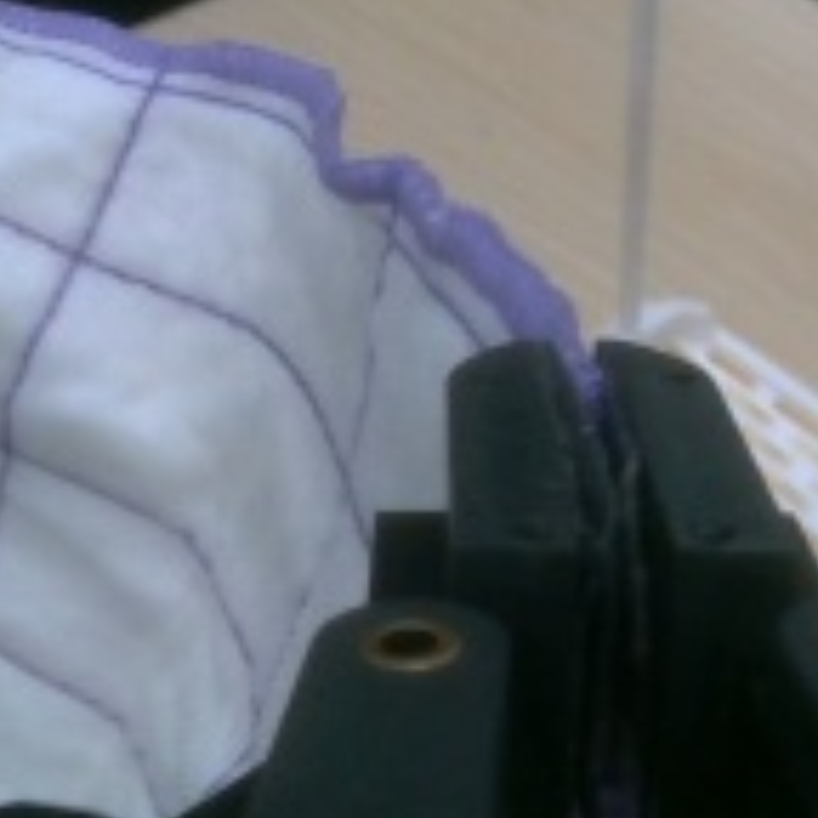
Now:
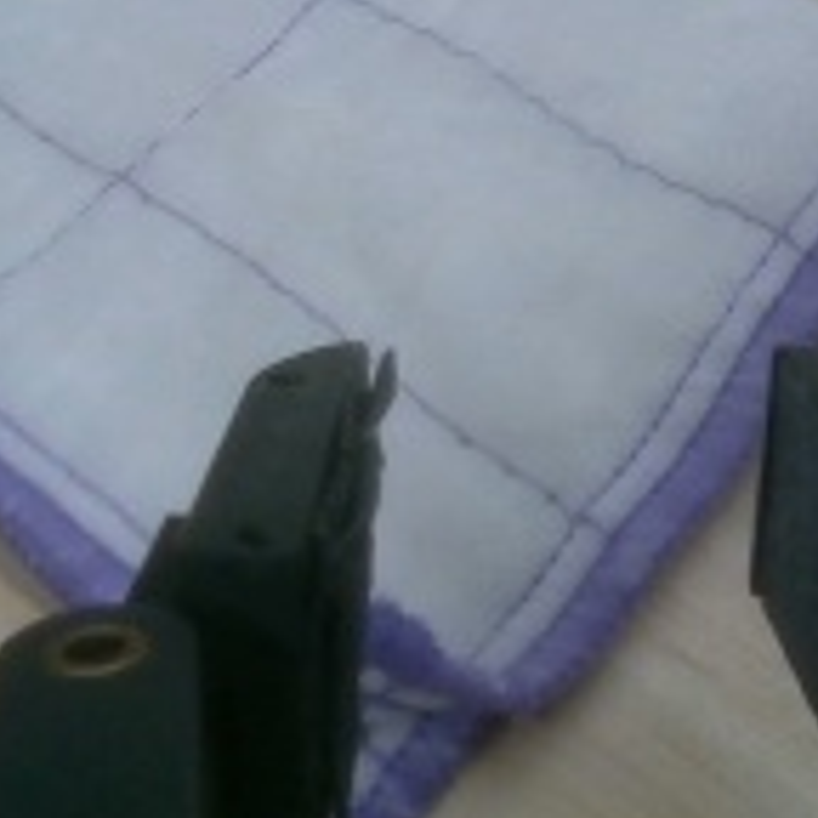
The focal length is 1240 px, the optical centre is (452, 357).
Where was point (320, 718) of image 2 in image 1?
on the gripper
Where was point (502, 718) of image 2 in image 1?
out of view
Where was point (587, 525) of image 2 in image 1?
out of view
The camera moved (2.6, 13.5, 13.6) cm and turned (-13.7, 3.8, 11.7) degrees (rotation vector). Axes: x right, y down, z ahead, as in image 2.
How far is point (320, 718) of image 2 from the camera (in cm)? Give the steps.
Same point in image 1: it moves with the camera, so can't triangulate
Depth by eye ≈ 7.6 cm
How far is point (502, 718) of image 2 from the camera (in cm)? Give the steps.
Same point in image 1: out of view, so can't triangulate
Depth by eye ≈ 14.3 cm
